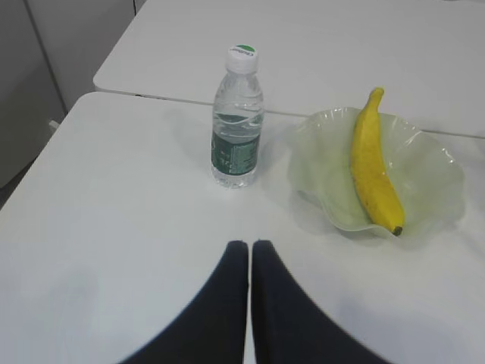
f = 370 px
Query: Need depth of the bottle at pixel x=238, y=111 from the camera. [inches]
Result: 15.4 inches
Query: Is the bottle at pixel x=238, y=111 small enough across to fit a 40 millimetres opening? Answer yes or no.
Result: no
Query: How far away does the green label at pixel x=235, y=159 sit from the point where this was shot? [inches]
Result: 16.9 inches
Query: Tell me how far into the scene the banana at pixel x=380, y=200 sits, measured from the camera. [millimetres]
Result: 423 millimetres
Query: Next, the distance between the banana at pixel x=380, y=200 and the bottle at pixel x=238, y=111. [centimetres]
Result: 18.9 centimetres
